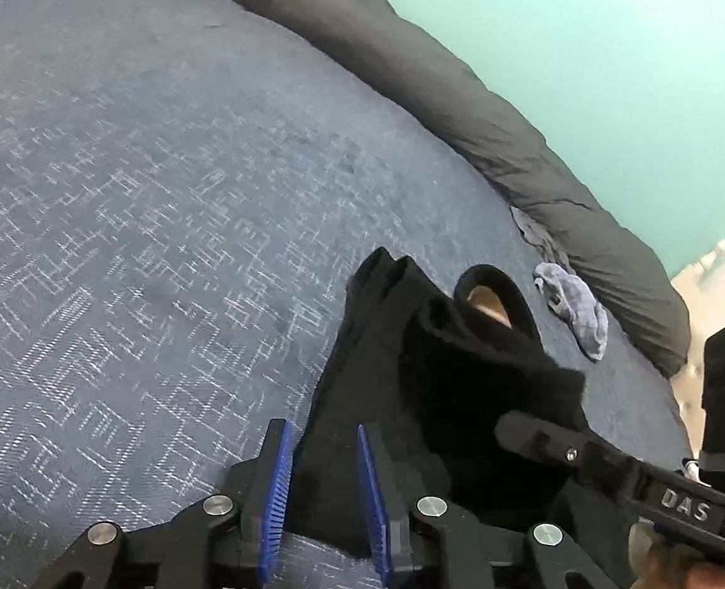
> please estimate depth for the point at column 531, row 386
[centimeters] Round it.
18
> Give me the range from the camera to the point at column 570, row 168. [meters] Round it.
1.08
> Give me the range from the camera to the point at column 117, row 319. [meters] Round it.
0.15
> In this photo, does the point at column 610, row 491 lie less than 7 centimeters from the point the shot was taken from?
No
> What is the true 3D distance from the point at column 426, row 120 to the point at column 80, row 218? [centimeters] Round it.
78
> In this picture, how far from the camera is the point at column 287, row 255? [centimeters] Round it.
26
